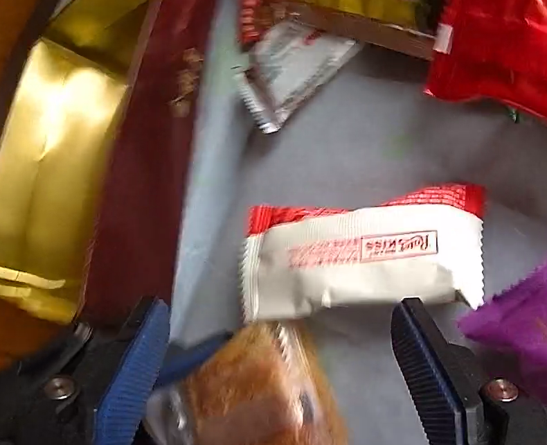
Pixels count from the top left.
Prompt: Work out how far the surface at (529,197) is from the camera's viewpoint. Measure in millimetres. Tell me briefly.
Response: The camera is separated from the surface at (529,197) by 128 millimetres.

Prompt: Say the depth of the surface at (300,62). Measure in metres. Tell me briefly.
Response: From the lens, the surface at (300,62) is about 0.183 metres away.

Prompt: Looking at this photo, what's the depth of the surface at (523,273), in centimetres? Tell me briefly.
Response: The surface at (523,273) lies at roughly 12.5 centimetres from the camera.

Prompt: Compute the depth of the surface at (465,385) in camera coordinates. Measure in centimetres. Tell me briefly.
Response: The camera sees the surface at (465,385) at a depth of 7.9 centimetres.

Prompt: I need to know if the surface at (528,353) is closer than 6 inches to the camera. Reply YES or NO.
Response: YES

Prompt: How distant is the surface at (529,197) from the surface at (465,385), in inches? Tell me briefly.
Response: From the surface at (465,385) to the surface at (529,197) it is 3.2 inches.

